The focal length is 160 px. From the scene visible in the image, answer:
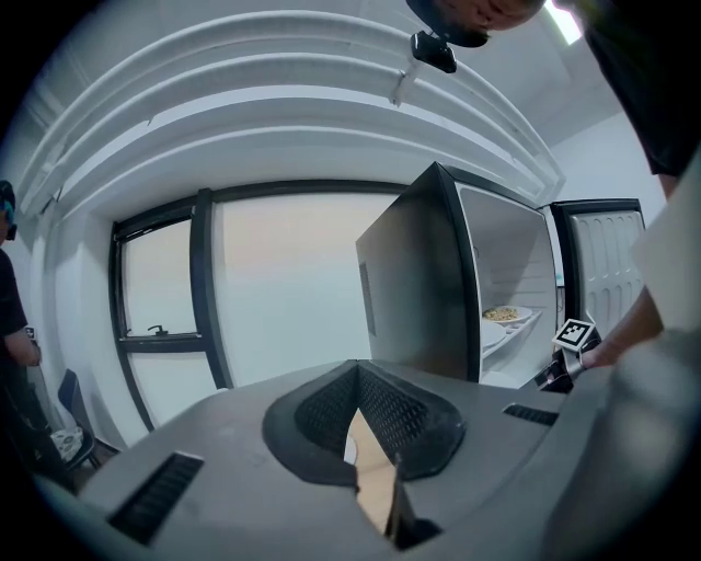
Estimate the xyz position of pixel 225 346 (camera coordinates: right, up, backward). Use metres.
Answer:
(-0.736, -0.382, -0.774)

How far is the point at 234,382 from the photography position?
2.503 ft

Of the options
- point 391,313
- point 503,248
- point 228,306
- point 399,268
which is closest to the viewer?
point 399,268

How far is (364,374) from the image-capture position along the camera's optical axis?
0.098 m

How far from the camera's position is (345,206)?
100.4 centimetres

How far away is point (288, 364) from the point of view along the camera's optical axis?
33.40 inches

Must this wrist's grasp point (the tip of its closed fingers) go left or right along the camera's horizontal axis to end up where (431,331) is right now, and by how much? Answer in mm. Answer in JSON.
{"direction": "right", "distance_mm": 97}

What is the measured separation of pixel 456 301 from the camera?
164 millimetres

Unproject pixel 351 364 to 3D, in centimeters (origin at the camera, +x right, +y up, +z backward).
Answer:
(-0.1, -5.5, -10.2)

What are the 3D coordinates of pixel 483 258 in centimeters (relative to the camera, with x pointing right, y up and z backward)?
(41.0, 7.1, -44.2)

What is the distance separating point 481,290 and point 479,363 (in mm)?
379

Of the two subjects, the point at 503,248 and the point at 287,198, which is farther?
the point at 287,198

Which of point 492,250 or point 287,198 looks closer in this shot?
point 492,250

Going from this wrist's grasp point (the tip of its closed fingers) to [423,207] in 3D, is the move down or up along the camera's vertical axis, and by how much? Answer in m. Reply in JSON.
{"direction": "up", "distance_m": 0.145}

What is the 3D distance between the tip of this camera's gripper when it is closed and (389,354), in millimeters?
273

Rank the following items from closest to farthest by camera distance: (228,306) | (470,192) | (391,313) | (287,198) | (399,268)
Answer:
1. (470,192)
2. (399,268)
3. (391,313)
4. (228,306)
5. (287,198)

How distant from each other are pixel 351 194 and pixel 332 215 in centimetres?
20.4

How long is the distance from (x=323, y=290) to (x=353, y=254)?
27.8 centimetres

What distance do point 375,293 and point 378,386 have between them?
30.3cm

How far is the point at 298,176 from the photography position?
2.881 feet

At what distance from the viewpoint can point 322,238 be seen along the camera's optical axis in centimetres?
95.3

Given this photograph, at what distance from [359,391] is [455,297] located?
0.450 feet

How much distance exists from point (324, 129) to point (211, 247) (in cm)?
91.2

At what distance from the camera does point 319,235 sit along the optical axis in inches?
37.40

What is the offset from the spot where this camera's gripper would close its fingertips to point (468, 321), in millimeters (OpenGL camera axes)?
(114, 10, -43)

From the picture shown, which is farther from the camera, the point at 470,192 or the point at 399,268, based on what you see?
the point at 399,268

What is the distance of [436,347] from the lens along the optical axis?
199 mm
